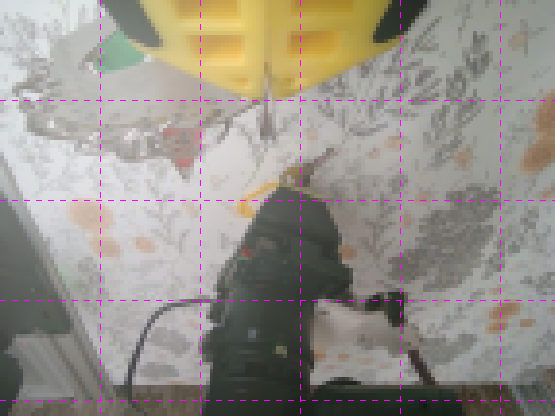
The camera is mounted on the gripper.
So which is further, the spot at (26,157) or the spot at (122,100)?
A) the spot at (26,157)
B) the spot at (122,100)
A
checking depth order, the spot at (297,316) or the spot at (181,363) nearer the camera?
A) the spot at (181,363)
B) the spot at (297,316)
B
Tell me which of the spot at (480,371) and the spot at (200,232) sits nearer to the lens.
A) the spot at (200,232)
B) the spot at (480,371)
A
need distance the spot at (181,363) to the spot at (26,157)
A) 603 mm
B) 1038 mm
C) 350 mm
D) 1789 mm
C
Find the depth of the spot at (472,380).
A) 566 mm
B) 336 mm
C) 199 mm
A
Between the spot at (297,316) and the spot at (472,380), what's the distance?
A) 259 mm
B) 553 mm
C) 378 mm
B
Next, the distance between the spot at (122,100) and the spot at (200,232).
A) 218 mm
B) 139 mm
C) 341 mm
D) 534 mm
A
